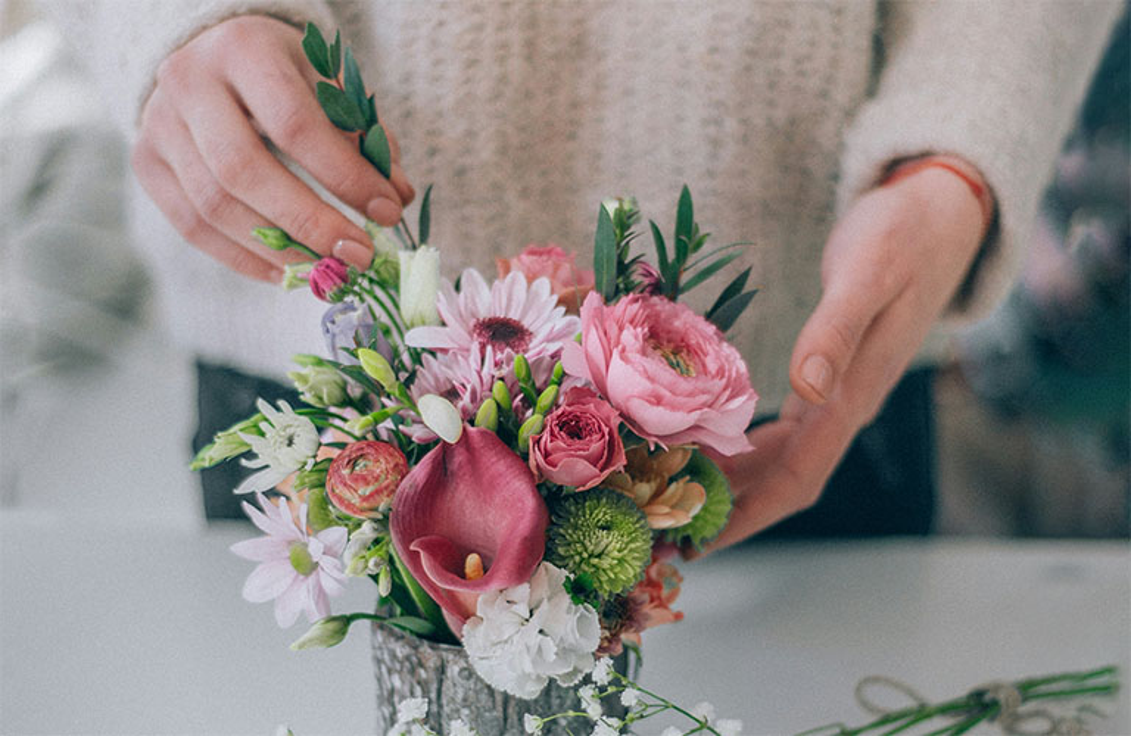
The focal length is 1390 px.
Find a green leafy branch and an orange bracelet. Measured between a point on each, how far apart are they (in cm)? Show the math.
Green leafy branch: at (355, 112), depth ~ 51.8 cm
Orange bracelet: at (952, 168), depth ~ 61.7 cm
Difference in the image plane ~ 25.0 cm
Depth difference = 61.7 - 51.8 = 9.9 cm
Distance = sqrt(difference in the image plane**2 + depth difference**2) = sqrt(25.0**2 + 9.9**2) = 26.9 cm
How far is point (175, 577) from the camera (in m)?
0.68
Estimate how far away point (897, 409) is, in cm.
75.3
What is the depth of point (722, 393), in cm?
45.7
